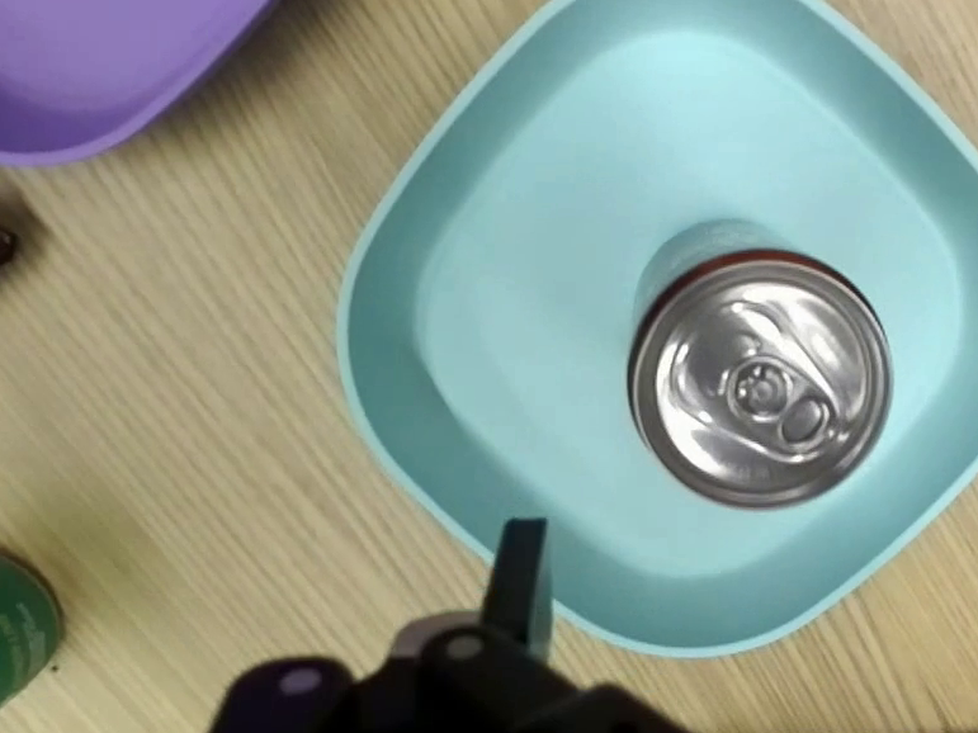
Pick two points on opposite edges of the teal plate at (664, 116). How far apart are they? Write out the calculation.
Real span ≈ 18.6 cm
Edges: (476, 551), (907, 76)
Span in pixels = √((907 − 476)² + (551 − 76)²) = 641 px
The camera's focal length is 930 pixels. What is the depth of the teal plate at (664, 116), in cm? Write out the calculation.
Distance from the camera = focal length × real span / span in pixels = 930 × 18.6 / 641 = 27.0 cm
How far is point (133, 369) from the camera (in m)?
0.31
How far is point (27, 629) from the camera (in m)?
0.32
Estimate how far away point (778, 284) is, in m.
0.19
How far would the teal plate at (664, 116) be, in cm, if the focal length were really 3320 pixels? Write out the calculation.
Distance from the camera = focal length × real span / span in pixels = 3320 × 18.6 / 641 = 96.3 cm
